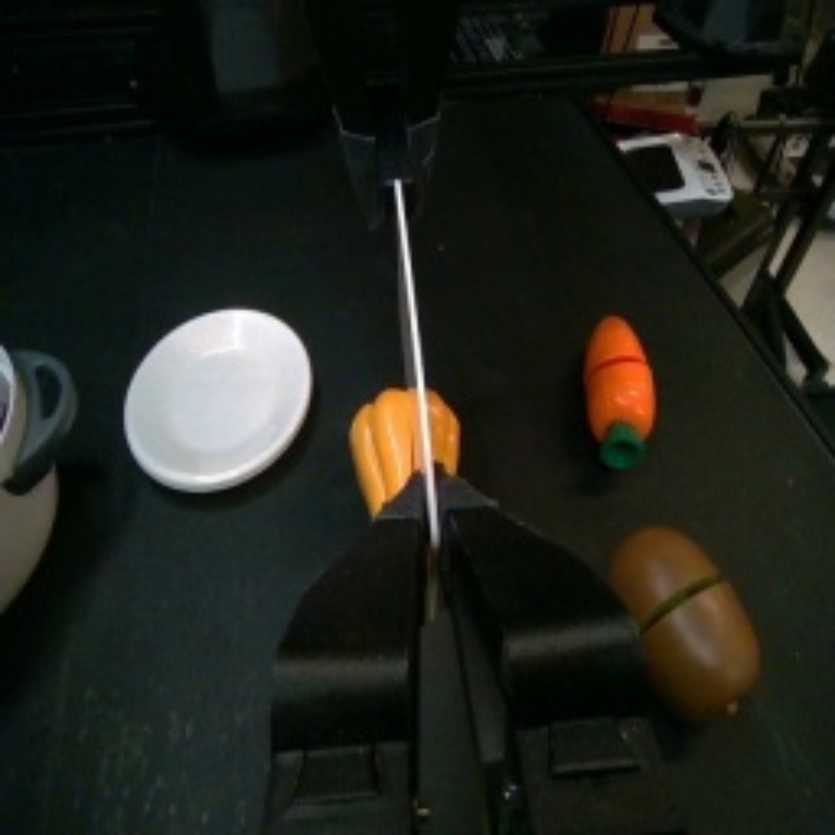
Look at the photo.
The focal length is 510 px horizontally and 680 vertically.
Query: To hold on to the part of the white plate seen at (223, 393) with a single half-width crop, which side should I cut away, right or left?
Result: Right.
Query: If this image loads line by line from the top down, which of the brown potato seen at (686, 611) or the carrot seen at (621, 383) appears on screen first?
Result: The carrot.
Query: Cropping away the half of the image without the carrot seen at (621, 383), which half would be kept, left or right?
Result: Right.
